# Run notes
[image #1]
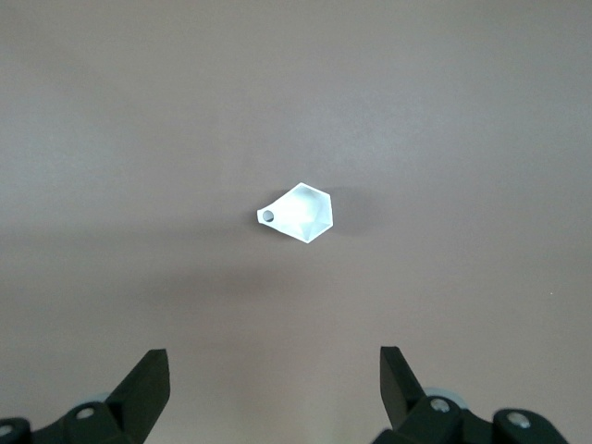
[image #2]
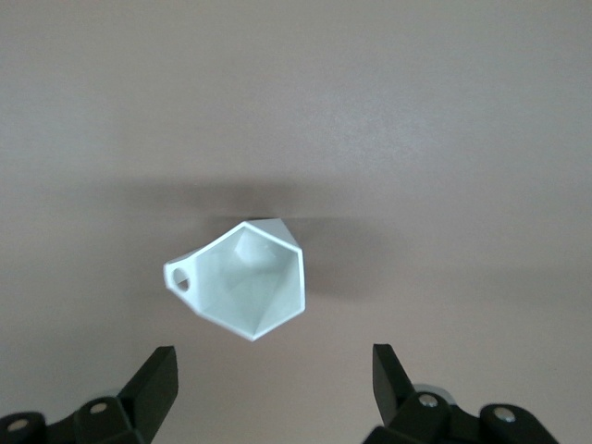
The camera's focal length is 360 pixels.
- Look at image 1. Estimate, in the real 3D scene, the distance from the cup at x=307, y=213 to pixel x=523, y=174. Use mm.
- 366 millimetres
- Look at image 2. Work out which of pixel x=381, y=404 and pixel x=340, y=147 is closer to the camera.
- pixel x=381, y=404
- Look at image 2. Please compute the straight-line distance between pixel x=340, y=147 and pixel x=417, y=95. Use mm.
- 81 millimetres
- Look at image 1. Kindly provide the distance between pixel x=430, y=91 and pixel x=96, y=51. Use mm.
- 546 millimetres
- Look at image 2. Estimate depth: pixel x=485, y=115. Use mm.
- 319 millimetres
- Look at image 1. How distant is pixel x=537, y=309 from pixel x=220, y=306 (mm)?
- 558 millimetres
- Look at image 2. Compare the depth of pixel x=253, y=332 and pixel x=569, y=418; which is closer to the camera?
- pixel x=253, y=332
